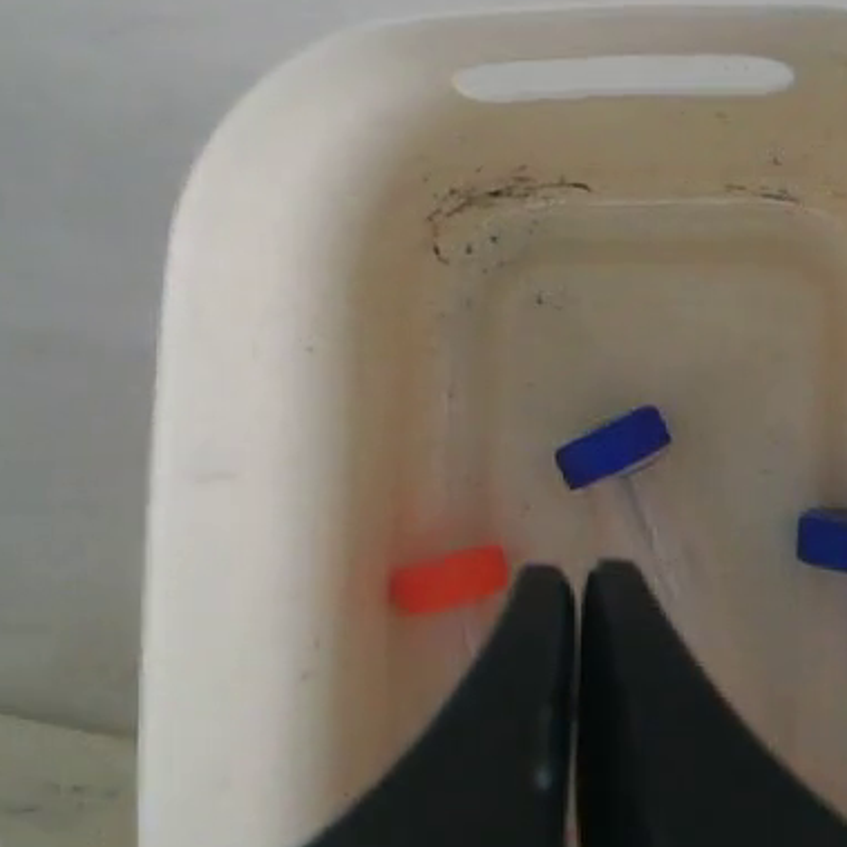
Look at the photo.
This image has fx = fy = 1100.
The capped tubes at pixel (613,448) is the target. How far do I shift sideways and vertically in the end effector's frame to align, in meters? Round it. It's 0.01 meters right and 0.07 meters down.
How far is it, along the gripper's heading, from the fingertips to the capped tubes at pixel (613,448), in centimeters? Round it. About 19 centimeters along the axis.
